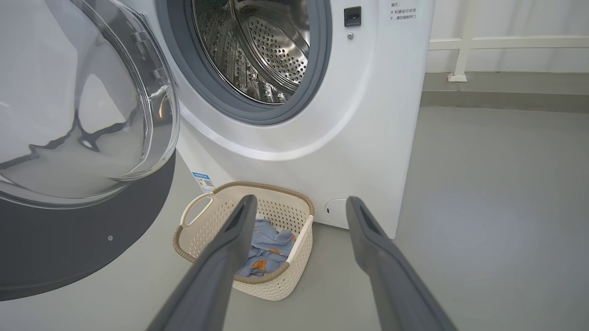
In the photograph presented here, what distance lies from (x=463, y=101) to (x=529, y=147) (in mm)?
319

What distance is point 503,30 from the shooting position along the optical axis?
33.87 inches

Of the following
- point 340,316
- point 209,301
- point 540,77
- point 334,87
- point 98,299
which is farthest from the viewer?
point 540,77

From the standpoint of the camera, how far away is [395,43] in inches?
10.77

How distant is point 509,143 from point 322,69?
77.5 cm

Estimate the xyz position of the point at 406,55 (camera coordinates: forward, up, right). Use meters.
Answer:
(0.277, 0.133, 0.139)

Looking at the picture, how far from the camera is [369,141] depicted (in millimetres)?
373

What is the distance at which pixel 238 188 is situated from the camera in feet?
1.95

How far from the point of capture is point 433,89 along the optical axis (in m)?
0.95

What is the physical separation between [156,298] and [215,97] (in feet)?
1.59

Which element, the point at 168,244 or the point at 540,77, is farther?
the point at 540,77

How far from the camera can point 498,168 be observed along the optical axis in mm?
650

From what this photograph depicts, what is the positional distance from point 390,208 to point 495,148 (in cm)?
55.5

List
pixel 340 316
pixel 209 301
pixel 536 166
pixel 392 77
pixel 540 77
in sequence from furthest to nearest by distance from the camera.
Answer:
pixel 540 77 → pixel 536 166 → pixel 340 316 → pixel 392 77 → pixel 209 301

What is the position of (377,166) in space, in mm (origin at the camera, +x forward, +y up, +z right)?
(398, -5, 147)

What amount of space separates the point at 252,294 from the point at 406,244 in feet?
1.16

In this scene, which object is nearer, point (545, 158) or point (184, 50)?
point (184, 50)

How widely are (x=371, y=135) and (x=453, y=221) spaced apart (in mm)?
365

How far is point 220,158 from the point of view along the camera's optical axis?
576 millimetres

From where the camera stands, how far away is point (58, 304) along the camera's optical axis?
548 mm

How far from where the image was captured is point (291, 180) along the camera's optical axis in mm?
518

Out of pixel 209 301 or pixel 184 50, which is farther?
pixel 184 50

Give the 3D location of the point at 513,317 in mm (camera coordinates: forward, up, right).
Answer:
(371, -270, 385)
